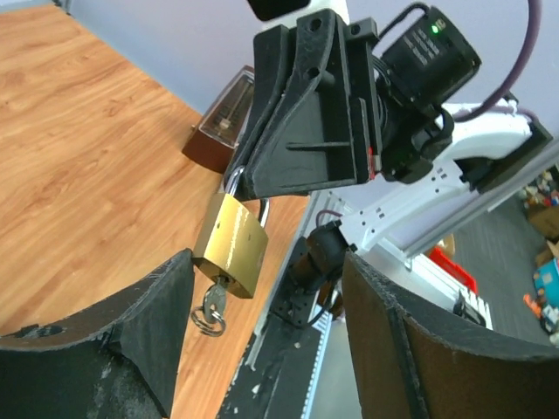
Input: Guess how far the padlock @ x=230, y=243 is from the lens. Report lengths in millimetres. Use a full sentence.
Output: From the lens, the padlock @ x=230, y=243 is about 149 millimetres away.
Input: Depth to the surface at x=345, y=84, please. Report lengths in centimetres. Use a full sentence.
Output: The surface at x=345, y=84 is at a depth of 21.6 centimetres.
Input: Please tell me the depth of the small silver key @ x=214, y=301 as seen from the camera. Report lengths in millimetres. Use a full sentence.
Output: The estimated depth of the small silver key @ x=214, y=301 from the camera is 151 millimetres.
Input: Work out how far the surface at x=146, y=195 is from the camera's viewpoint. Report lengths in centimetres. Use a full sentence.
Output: Along the camera's viewing axis, the surface at x=146, y=195 is 63.0 centimetres out.
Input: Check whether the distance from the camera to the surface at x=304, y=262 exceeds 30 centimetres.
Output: yes
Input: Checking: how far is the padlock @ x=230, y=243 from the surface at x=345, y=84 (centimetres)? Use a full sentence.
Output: Taking depth into account, the padlock @ x=230, y=243 and the surface at x=345, y=84 are 12.3 centimetres apart.
